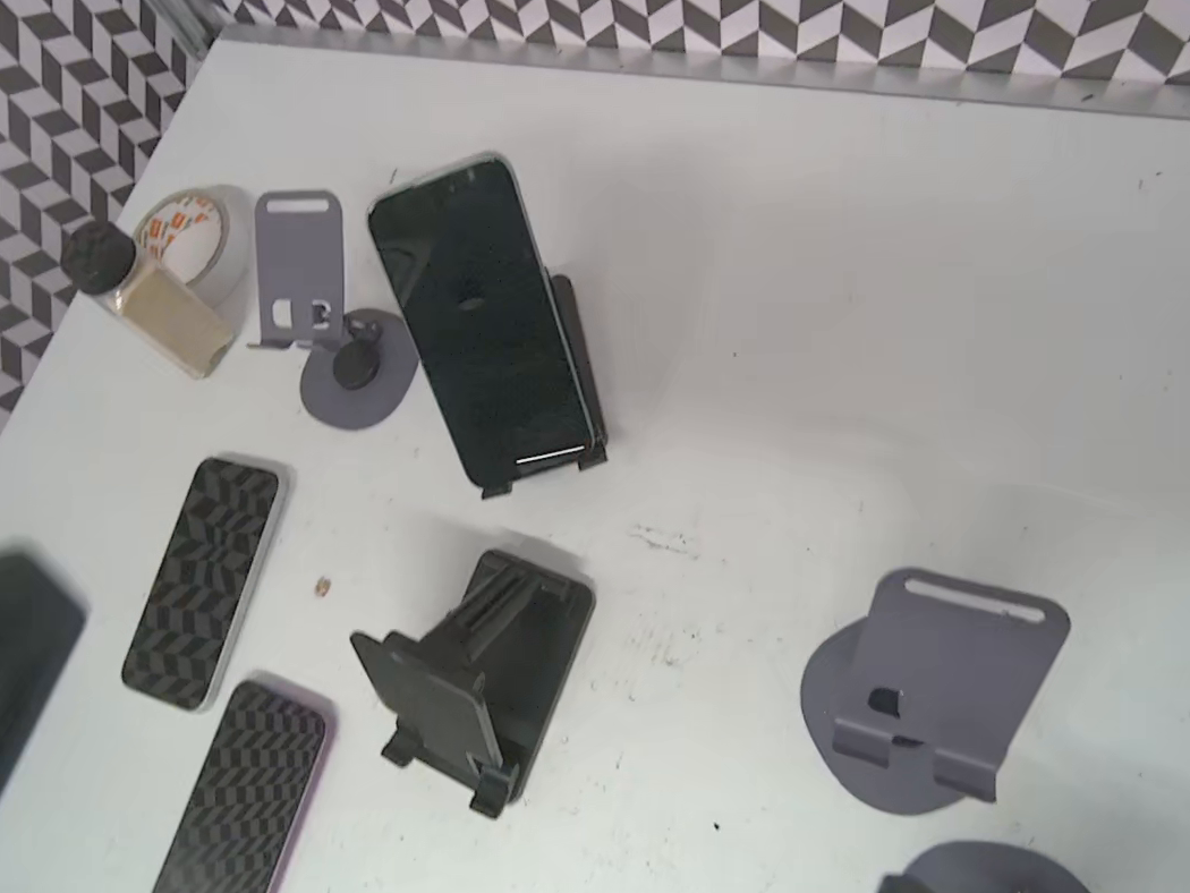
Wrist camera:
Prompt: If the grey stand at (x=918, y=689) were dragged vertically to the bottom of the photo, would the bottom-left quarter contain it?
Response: no

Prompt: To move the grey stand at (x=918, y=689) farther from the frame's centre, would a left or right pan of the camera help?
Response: left

